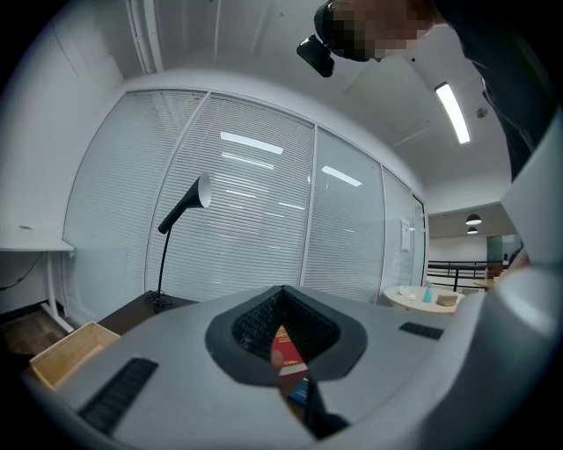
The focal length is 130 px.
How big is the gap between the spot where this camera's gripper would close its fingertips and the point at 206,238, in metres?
0.793

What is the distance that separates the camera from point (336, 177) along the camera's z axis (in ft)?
3.725

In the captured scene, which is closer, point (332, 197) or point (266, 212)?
point (266, 212)

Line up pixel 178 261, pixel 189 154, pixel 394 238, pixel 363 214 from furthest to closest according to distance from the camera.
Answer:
pixel 394 238 → pixel 363 214 → pixel 189 154 → pixel 178 261

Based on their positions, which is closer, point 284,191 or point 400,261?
point 284,191

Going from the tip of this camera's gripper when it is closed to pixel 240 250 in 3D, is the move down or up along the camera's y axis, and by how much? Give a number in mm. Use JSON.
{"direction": "down", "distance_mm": 117}

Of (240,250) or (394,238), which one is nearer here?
(240,250)

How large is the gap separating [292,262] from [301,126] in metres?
1.216

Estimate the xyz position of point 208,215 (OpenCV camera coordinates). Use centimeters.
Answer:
(-45.3, -4.6, 76.8)

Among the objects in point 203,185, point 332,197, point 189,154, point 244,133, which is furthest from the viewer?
point 332,197

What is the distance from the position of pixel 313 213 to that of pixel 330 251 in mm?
344

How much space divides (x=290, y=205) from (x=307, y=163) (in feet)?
1.363

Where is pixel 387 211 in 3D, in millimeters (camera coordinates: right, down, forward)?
(1323, -147, 1383)

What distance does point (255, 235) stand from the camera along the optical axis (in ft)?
2.792

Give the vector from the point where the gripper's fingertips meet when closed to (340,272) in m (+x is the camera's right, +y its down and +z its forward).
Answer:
(0.508, 0.375, 0.933)

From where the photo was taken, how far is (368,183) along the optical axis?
1.299 metres

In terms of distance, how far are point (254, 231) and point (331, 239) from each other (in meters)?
0.615

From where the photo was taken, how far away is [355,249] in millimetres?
1126

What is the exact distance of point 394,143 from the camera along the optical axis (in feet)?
5.789

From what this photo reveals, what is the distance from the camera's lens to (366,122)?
1504 mm

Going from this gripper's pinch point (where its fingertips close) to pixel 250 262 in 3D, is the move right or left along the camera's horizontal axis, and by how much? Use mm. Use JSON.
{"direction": "left", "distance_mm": 203}

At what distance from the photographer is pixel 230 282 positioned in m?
0.766

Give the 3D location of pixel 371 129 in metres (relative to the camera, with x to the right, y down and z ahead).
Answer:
(1.373, -1.416, 1.522)

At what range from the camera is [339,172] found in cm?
115.4

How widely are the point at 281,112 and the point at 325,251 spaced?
130.8cm

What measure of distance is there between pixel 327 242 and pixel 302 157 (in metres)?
0.729

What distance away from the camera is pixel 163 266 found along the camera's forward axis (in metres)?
0.441
